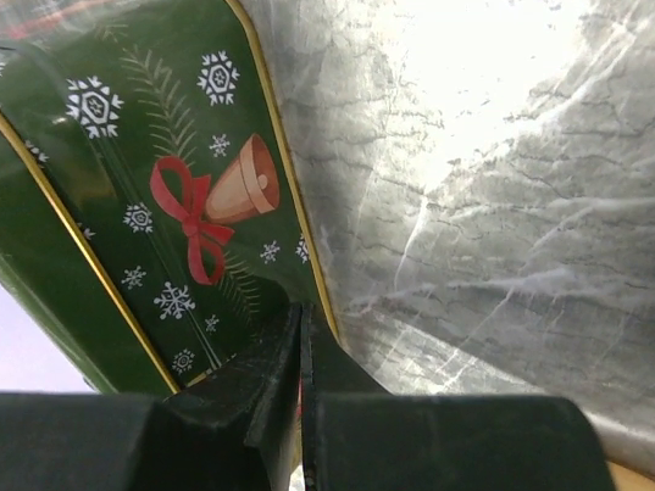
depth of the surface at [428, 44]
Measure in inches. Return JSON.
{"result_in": 3.3}
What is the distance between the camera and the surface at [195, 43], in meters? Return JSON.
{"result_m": 0.099}
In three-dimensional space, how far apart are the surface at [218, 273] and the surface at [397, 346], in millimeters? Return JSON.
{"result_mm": 65}
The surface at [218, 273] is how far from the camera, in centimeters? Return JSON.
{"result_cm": 11.7}
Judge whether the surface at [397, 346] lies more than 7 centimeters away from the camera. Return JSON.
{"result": true}
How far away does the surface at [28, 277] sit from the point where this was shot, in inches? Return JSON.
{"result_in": 3.5}
